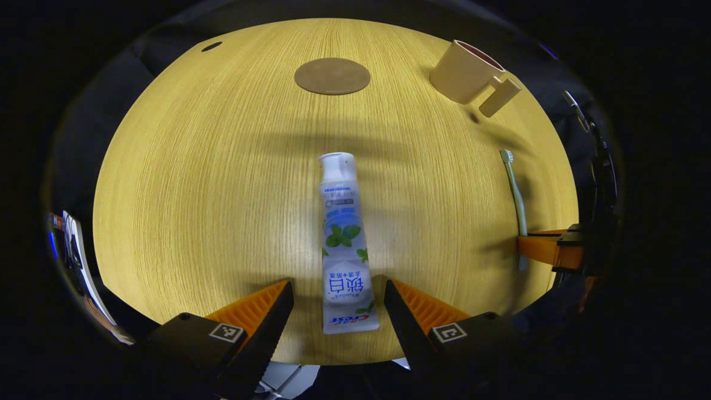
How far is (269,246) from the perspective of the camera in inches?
2.36

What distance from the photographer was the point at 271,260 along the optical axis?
0.06 meters

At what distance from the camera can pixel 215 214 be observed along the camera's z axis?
0.06 meters

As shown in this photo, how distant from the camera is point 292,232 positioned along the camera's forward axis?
0.203ft

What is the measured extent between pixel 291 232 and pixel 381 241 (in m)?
0.03

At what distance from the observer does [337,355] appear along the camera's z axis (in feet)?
0.19

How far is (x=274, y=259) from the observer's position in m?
0.06

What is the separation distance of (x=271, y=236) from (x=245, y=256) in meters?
0.01

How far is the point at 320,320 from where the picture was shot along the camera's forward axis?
0.194 ft

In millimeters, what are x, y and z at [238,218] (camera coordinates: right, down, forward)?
(-42, 7, 59)

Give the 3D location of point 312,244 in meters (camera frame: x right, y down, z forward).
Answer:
(-0.015, 0.017, 0.062)

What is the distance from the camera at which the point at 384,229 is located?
0.07m

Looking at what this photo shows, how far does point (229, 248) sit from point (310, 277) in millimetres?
32

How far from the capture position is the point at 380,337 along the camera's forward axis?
2.39 inches

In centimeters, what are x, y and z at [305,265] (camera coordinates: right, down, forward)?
(-1.7, 2.6, 6.1)

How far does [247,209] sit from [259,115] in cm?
4.5

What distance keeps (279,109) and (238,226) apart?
2.23 inches

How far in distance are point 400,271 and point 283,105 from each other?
3.52 inches
